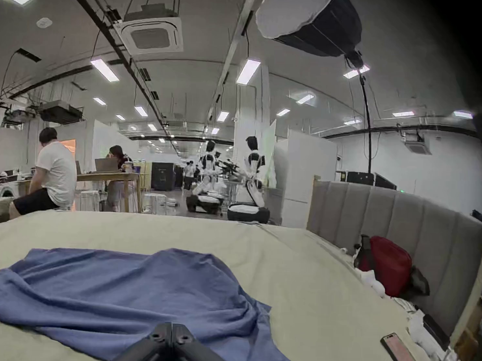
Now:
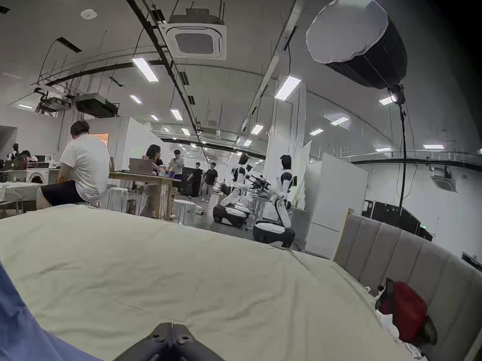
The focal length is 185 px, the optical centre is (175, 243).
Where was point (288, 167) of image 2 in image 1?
[255, 147]
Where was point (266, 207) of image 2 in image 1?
[237, 190]
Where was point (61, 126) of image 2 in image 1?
[28, 138]
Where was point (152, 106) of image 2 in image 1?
[116, 106]
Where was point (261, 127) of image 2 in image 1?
[226, 113]
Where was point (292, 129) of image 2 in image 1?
[257, 112]
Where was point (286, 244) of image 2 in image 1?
[262, 224]
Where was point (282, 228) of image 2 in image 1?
[256, 208]
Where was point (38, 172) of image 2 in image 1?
[7, 186]
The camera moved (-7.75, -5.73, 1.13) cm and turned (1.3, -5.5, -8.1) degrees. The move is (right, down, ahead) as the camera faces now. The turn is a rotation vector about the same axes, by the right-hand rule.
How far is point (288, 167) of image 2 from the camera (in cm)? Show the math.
Same point in image 1: (255, 147)
Lens distortion: too large to triangulate
Estimated depth ≈ 247.7 cm
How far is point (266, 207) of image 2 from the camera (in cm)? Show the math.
Same point in image 1: (237, 190)
Lens distortion: too large to triangulate
Estimated depth ≈ 350.0 cm
